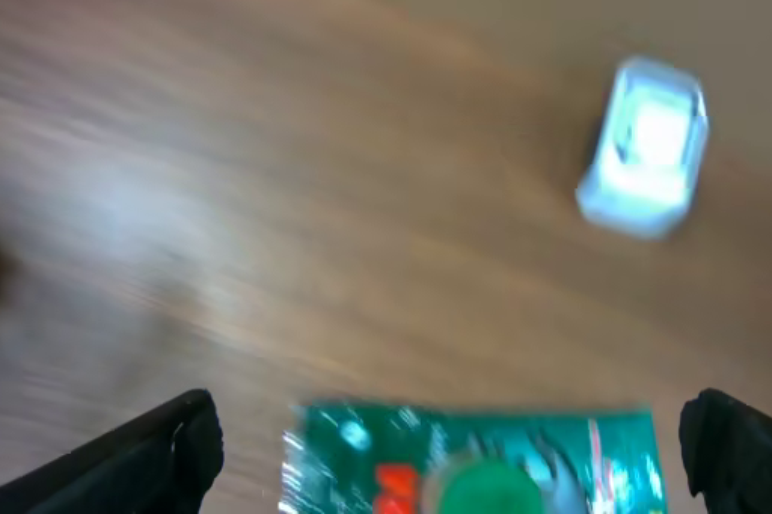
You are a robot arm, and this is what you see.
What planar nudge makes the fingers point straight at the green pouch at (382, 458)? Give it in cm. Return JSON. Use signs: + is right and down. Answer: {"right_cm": -5.6, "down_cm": 22.6}
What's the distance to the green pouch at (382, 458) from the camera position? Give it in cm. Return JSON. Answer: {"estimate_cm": 35.7}
